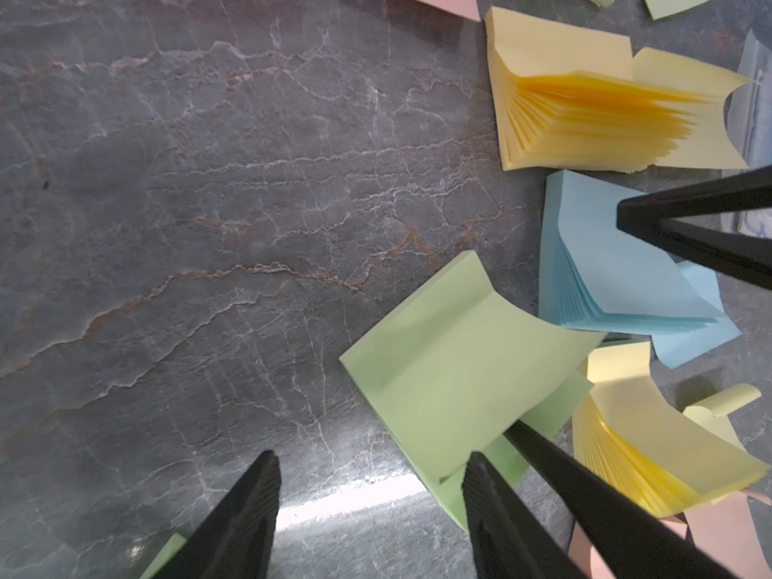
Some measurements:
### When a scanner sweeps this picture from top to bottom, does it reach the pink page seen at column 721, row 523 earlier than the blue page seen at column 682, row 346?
no

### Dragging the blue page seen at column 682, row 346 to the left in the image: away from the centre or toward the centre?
toward the centre

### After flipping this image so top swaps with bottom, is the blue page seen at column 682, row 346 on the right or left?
right

